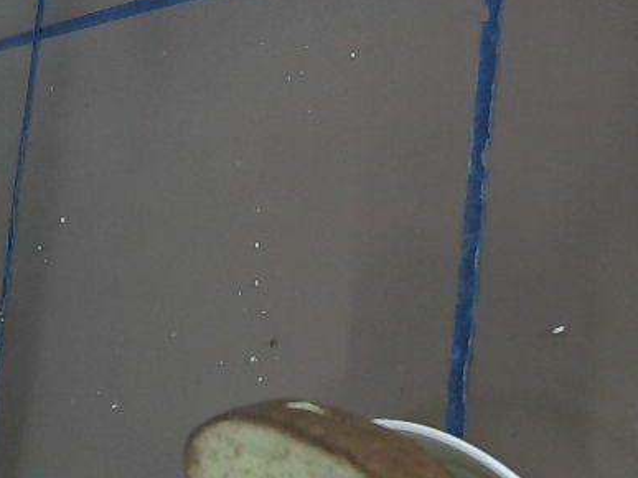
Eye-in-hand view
The spot at pixel (518, 386) and the spot at pixel (323, 73): how much farther off is the second one?

About 9.2 cm

Where along the depth axis is the spot at pixel (277, 103), counting from the camera?

About 39.9 cm

Is the spot at pixel (551, 211) farther from the camera than the spot at pixel (99, 248), or is it the other way around?

The spot at pixel (99, 248)

Guess how far the spot at pixel (498, 220) is from the lens.

About 30.0 cm

Need depth of the spot at pixel (467, 459) from the camera.

About 26.5 cm

What is the Euclidean distance between the spot at pixel (323, 73) and the spot at pixel (518, 386)?

About 18.2 cm

